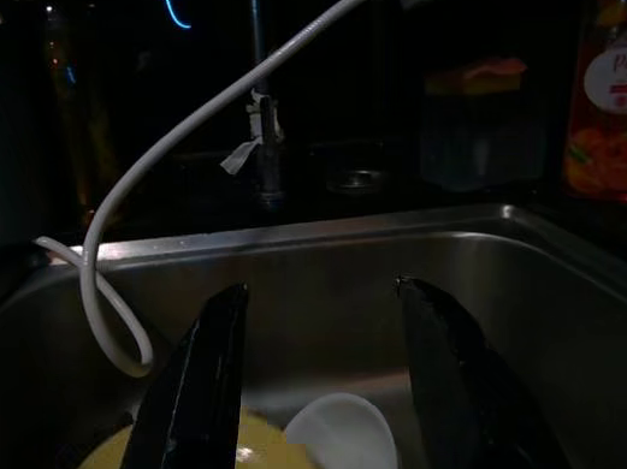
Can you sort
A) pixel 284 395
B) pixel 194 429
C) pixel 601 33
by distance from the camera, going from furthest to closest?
1. pixel 284 395
2. pixel 601 33
3. pixel 194 429

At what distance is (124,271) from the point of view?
1.674 feet

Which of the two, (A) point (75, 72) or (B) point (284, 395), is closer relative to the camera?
(A) point (75, 72)

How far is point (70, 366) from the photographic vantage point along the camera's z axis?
19.30 inches

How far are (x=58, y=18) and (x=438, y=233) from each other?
44.5 cm

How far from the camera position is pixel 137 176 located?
0.410 metres

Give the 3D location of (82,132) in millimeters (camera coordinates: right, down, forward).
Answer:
(-243, -107, 501)

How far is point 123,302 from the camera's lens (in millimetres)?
493

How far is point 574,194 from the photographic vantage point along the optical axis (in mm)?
518

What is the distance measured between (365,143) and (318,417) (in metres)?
0.334

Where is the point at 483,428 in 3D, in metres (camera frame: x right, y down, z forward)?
(0.022, 0.026, 0.067)

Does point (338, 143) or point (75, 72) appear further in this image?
point (338, 143)

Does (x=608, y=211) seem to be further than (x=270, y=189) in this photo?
No

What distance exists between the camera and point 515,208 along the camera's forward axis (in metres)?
0.557

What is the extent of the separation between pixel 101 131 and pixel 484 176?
1.407 feet

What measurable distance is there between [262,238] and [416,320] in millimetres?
444

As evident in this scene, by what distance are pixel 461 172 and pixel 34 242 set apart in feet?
1.576

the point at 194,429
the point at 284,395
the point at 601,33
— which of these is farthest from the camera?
the point at 284,395

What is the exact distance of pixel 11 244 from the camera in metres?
0.494

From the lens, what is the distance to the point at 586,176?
20.02 inches

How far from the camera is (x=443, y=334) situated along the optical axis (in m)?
0.085

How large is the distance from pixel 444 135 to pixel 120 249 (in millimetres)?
383

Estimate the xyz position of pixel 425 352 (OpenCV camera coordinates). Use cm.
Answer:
(2.1, 2.2, 9.3)
